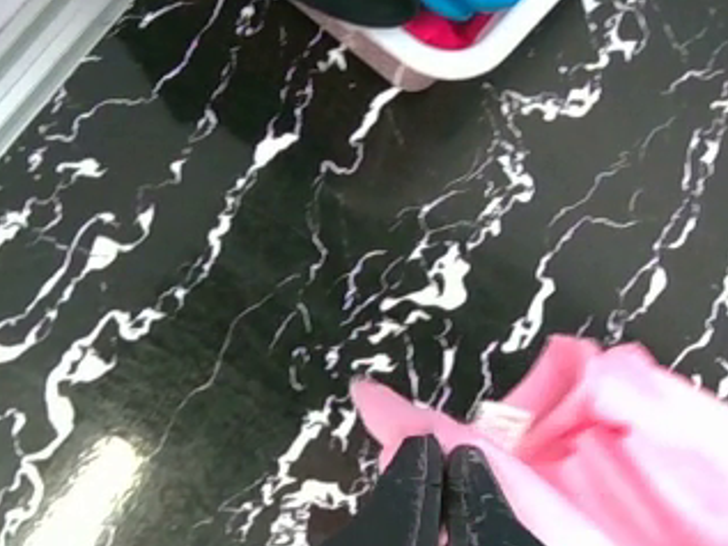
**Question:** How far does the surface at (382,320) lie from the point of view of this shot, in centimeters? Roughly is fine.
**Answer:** 51 centimeters

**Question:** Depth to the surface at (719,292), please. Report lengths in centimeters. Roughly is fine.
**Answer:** 54 centimeters

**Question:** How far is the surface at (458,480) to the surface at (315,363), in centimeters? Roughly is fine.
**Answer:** 37 centimeters

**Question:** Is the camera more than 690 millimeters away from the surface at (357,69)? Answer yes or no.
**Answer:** No

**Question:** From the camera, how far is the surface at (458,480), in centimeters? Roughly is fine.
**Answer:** 13 centimeters

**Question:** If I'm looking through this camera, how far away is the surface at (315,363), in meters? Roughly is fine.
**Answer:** 0.49 meters

